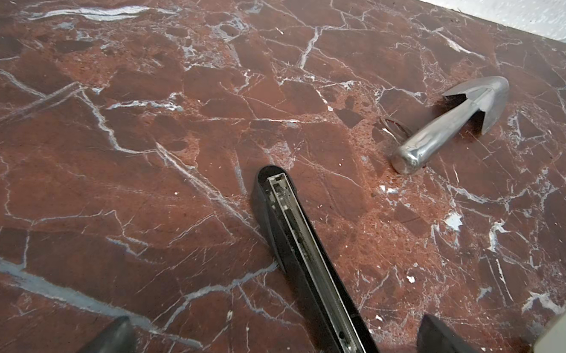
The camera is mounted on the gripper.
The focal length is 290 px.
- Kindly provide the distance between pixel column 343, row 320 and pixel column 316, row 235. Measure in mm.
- 48 mm
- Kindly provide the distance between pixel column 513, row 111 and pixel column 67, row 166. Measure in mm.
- 496 mm
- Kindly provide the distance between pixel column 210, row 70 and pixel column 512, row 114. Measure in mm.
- 386 mm
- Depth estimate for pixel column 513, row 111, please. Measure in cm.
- 38.6 cm
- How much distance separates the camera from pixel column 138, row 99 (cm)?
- 22.9 cm
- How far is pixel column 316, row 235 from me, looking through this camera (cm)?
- 18.6 cm
